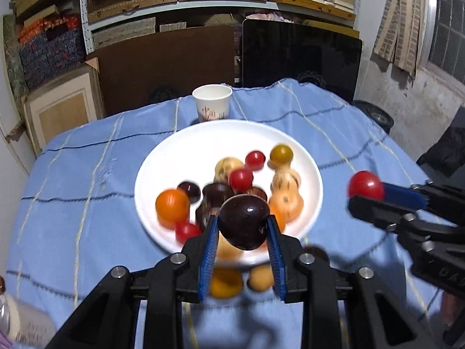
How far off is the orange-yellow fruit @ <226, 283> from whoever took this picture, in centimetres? About 16.5 cm.
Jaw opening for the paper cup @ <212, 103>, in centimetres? About 6.1 cm.
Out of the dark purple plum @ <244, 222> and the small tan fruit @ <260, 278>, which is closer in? The dark purple plum.
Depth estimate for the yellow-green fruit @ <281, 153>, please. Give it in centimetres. About 29.0 cm.
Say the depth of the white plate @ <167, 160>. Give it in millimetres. About 301 mm.
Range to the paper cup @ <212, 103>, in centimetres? About 32.3 cm.
